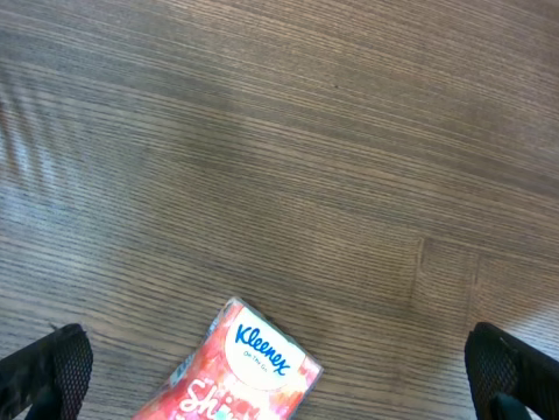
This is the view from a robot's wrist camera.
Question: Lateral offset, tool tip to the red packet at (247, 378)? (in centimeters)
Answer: 1.3 centimeters left

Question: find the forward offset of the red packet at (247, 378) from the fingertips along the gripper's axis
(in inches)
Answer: 1.6 inches

